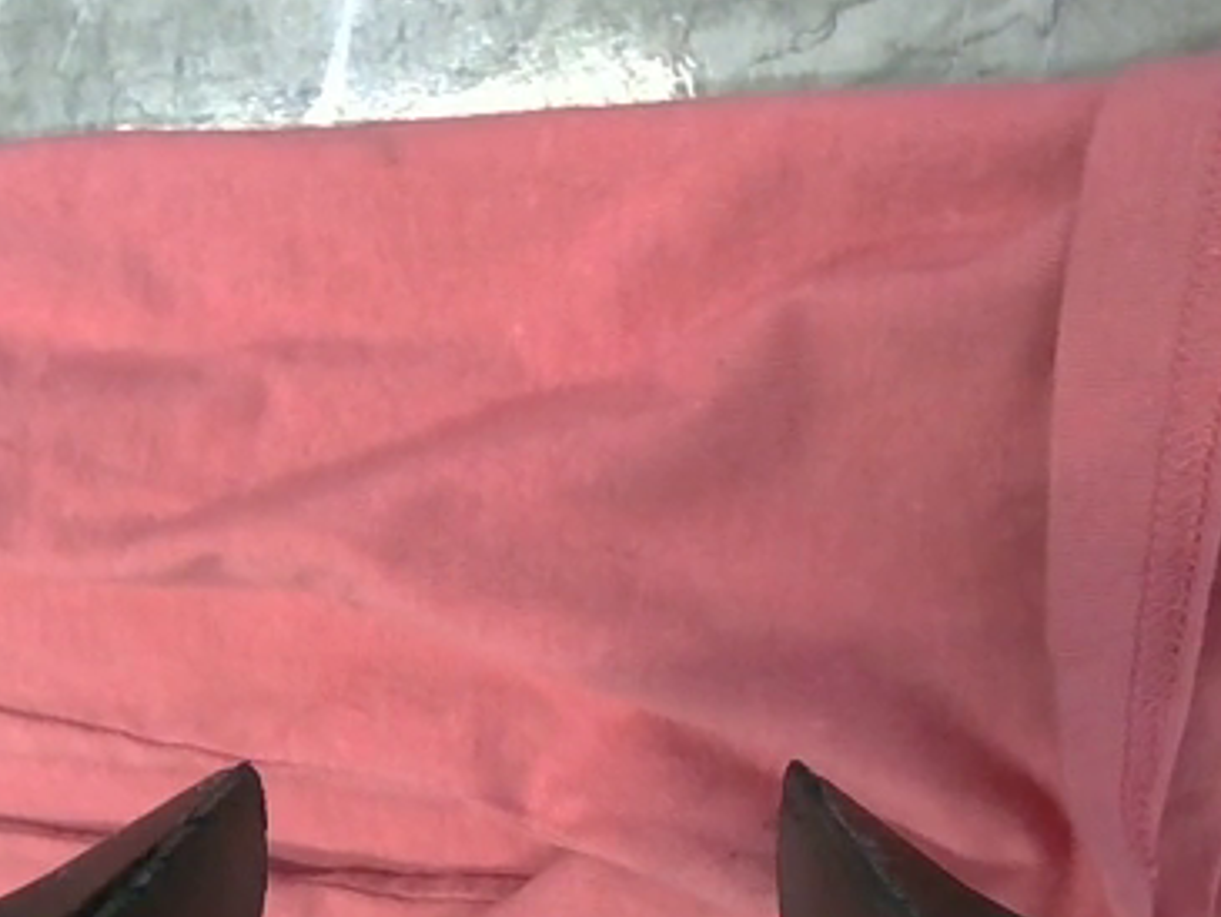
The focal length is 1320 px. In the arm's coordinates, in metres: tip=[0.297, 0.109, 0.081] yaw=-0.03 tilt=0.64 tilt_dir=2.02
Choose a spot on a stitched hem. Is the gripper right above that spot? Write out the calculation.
Stitched hem: at (1205, 413)
Spot straight below the gripper: (675, 627)
Gap right in the image: about 0.074 m
Gap up in the image: about 0.037 m
Image right, in the arm's axes = (cos(yaw), sin(yaw)) = (cos(-0.03), sin(-0.03)) = (1.000, -0.030)
Image up, in the arm's axes = (-sin(yaw), cos(yaw)) = (0.030, 1.000)
Move = gap right * image right + gap up * image up = 0.074 * (1.000, -0.030) + 0.037 * (0.030, 1.000) = (0.075, 0.035) m
Goal = tip + move = (0.297, 0.109) + (0.075, 0.035) = (0.372, 0.144) m
Distance to move = sqrt(0.075^2 + 0.035^2) = 0.083 m
Lined up (within 0.02 m)? 0.083 >= 0.02, so no
